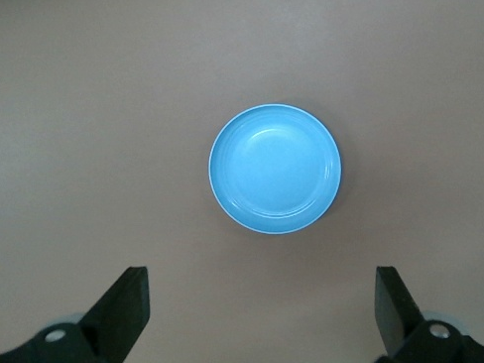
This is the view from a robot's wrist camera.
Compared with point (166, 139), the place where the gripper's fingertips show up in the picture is lower.
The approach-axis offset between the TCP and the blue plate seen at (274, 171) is 42.4 cm.
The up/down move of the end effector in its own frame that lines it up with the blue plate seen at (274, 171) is 3.9 cm down.
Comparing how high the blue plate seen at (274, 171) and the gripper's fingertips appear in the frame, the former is higher.
